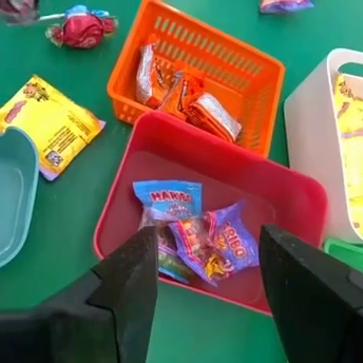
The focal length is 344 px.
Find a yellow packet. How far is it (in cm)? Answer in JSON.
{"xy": [43, 120], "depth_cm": 29.7}
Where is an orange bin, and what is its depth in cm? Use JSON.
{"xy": [248, 63], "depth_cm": 34.9}
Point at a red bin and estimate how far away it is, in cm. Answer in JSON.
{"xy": [301, 190], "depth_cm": 32.2}
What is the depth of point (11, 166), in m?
0.285
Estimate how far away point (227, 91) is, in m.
0.379
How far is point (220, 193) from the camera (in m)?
0.347
